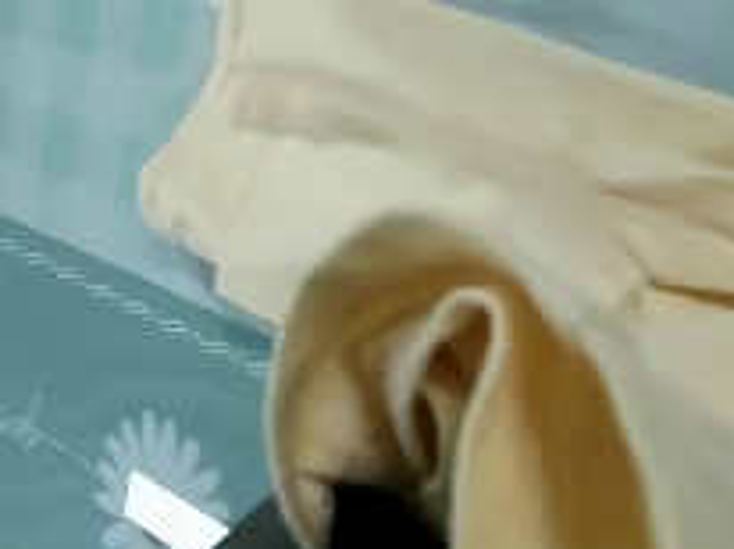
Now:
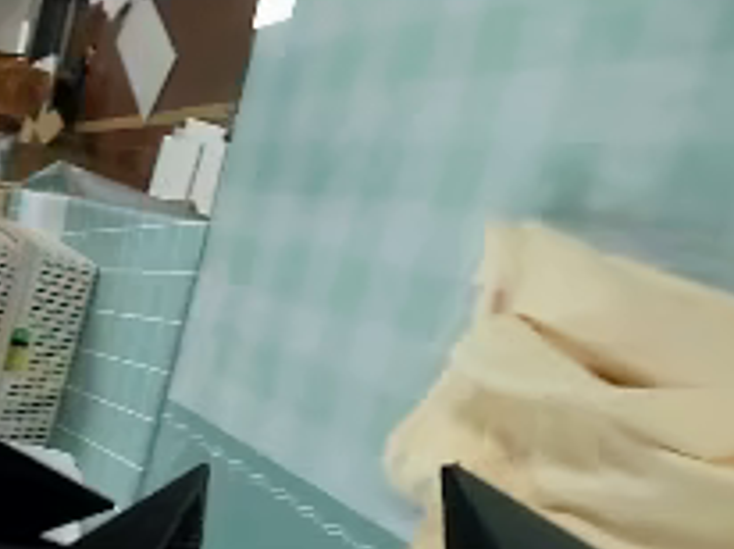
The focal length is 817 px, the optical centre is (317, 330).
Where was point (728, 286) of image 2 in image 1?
[497, 19]
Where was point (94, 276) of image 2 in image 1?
out of view
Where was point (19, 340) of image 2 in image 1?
out of view
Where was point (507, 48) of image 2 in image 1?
out of view
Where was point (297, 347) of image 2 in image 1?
[64, 115]
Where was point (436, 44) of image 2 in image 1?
out of view
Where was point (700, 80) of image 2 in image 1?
out of view
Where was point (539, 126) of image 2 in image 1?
out of view
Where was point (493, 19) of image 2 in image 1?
out of view
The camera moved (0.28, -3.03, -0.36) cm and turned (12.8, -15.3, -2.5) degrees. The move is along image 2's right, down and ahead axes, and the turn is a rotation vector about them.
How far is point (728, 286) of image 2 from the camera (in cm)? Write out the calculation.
Same point in image 1: (497, 19)
Lens distortion: small
Without the rotation = (497, 19) rotated by (-12.8, 15.3, 2.5) degrees = (739, 208)
Parallax in y = 208 - 286 = -78 px
Pixels from centre = 208 - 330 = -122 px
Depth = (focal length · move down - pixels from centre · move ahead) / parallax = (817 · (-3.03) - (-122) · (-0.36)) / (-78) = (-2475.51 - 43.92) / (-78) = -2519.43 / (-78) = 32.3 cm
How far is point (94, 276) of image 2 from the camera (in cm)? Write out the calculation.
Same point in image 1: out of view, so can't triangulate
Depth by eye ≈ 93.5 cm
